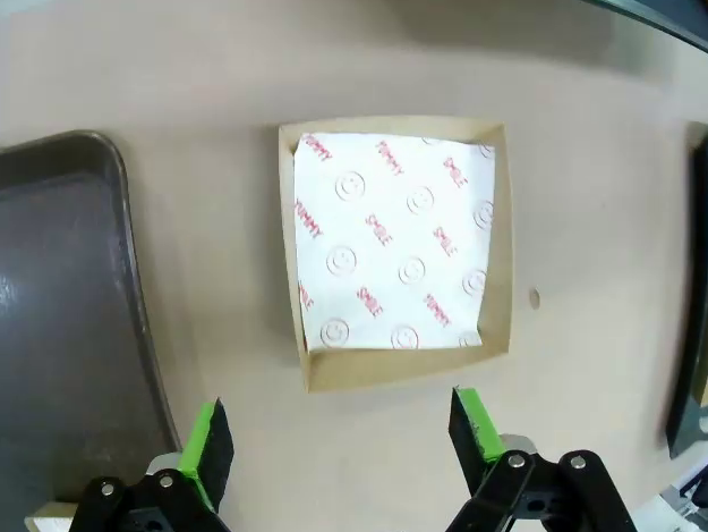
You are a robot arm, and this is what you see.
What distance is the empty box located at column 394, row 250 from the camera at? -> Around 24.9cm.
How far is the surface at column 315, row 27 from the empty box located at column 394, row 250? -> Around 14.6cm.
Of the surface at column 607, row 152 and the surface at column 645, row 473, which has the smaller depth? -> The surface at column 607, row 152.
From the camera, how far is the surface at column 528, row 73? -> Around 26.1cm.
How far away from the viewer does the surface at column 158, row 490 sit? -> Around 7.9cm.
